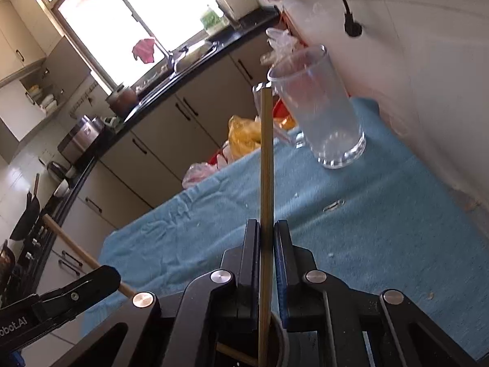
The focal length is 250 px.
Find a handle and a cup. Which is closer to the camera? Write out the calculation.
Handle: pixel (283, 136), depth ≈ 37.1 cm
Cup: pixel (304, 77), depth ≈ 26.5 cm
Compare the depths: 26.5 < 37.1
Closer to the camera: cup
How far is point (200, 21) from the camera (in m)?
1.553
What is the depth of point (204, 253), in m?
0.350
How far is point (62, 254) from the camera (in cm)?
86.5
